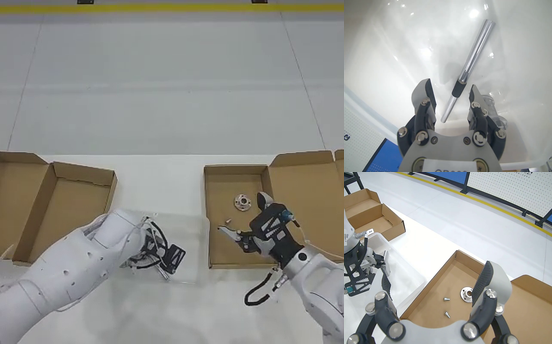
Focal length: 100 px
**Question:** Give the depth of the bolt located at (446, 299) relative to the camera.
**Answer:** 34.4 cm.

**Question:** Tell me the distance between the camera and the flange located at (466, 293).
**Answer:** 35.6 cm.

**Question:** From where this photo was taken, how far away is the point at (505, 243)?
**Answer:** 114.1 cm.

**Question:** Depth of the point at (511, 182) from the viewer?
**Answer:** 124.4 cm.

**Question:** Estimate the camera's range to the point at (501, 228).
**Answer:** 124.3 cm.

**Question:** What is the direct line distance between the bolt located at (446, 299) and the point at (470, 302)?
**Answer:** 8.4 cm.

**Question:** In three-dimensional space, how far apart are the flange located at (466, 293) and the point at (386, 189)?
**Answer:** 201.1 cm.

